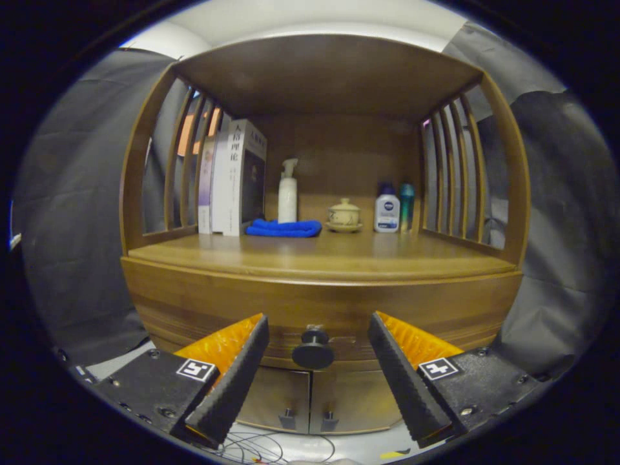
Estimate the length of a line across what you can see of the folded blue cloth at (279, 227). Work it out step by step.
Actual span ≈ 14.3 cm
Edge pixels: (247, 227), (320, 229)
Apparent span = √((320 - 247)² + (229 - 227)²) = 73 px
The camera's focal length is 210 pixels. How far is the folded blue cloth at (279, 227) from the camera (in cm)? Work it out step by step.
Distance = focal length · actual span / apparent span = 210 · 14.3 / 73 = 41.1 cm
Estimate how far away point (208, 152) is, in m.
0.357
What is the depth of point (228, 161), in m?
0.358
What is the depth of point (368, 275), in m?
0.192
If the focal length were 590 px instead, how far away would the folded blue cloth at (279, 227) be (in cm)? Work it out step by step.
Distance = focal length · actual span / apparent span = 590 · 14.3 / 73 = 115.6 cm
